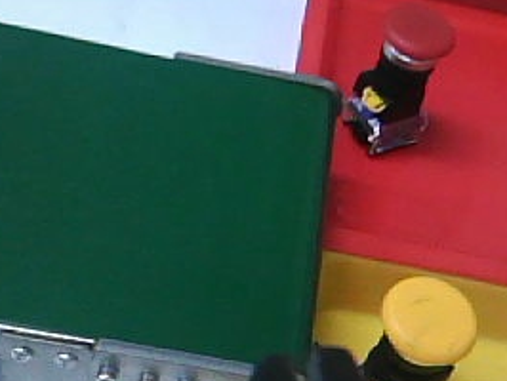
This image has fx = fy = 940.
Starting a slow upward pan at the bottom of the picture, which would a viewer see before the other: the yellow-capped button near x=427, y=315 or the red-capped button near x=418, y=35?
the yellow-capped button
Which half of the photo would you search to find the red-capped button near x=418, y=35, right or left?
right
